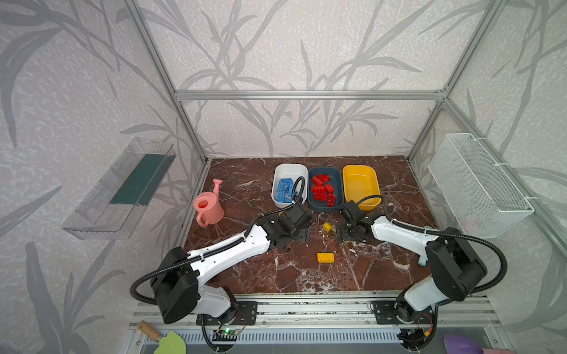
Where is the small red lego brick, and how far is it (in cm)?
(329, 188), 106.1 cm
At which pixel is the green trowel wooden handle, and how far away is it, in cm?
(151, 332), 70.2 cm
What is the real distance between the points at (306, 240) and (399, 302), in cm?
34.6
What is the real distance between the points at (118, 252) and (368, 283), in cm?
86.1
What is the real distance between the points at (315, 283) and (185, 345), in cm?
46.1
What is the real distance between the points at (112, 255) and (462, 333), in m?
1.15
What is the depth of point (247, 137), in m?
1.17
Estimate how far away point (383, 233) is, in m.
0.60
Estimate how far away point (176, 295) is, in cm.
40.4
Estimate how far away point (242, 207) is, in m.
1.03
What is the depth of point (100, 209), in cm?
62.6
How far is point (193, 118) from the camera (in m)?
1.07
